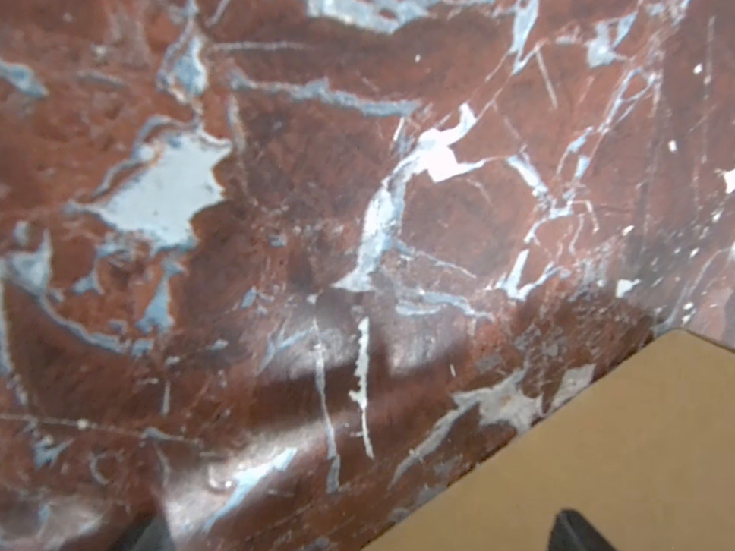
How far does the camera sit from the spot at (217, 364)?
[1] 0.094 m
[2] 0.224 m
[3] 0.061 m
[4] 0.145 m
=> [1]
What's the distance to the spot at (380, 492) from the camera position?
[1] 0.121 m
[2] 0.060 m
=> [1]
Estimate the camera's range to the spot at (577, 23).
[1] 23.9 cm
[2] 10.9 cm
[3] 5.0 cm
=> [2]
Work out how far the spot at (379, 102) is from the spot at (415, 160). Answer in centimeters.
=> 1.3 cm
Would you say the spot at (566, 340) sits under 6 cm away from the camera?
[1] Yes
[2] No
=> [2]
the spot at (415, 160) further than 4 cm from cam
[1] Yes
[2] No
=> [1]
